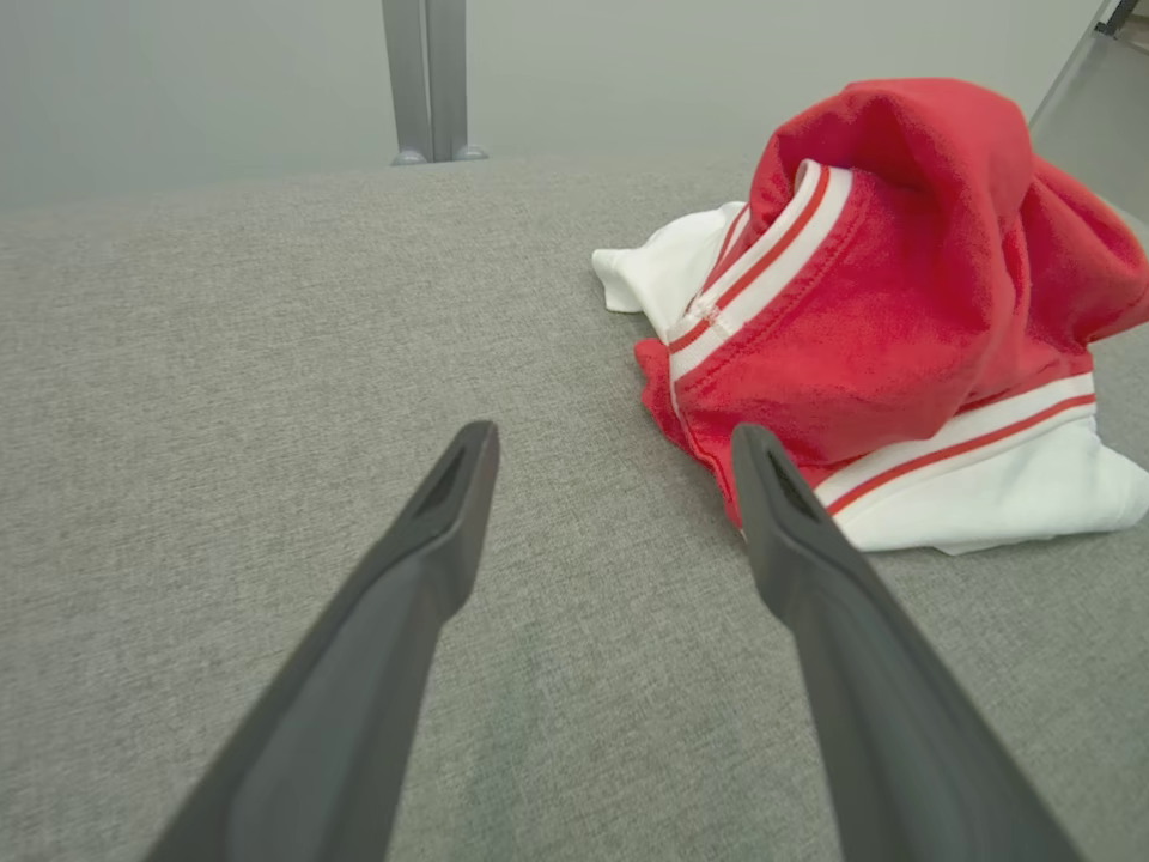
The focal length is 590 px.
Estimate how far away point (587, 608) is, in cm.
16.9
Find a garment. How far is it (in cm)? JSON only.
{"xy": [879, 307], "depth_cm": 16.6}
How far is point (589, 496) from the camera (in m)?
0.192
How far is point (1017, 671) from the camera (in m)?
0.179
